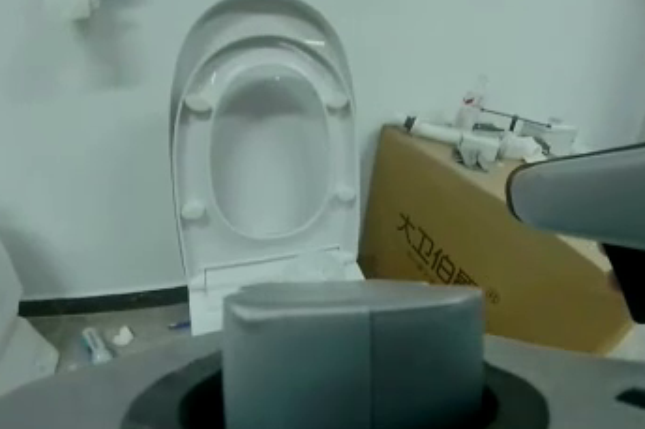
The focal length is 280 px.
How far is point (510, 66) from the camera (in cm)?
100.1
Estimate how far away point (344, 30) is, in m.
0.74
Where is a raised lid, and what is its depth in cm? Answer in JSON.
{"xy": [267, 126], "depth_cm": 55.9}
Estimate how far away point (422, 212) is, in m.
0.75
